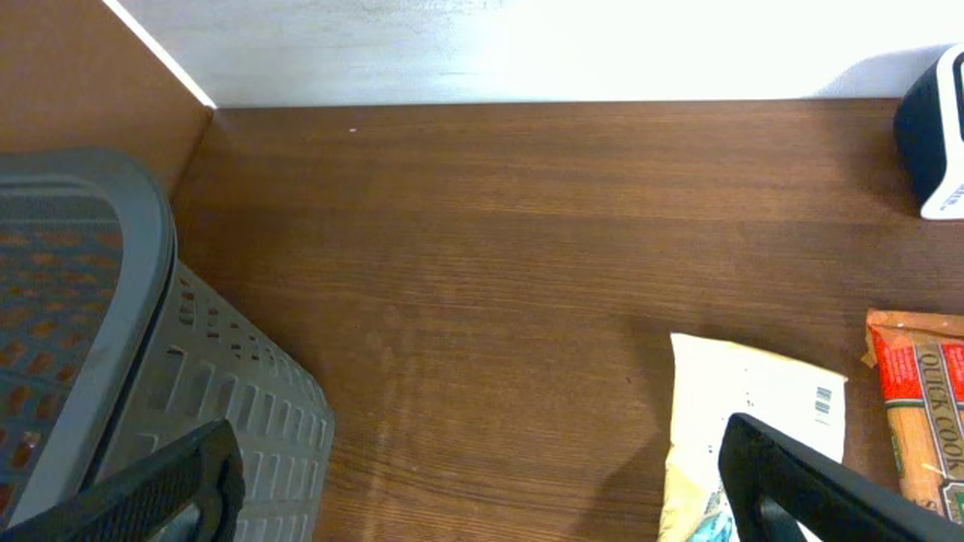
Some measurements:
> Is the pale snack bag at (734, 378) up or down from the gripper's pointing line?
Down
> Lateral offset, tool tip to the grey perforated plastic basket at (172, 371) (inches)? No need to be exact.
Left 5 inches
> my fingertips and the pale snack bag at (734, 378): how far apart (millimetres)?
316 millimetres
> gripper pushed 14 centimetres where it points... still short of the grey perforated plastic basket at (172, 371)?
No
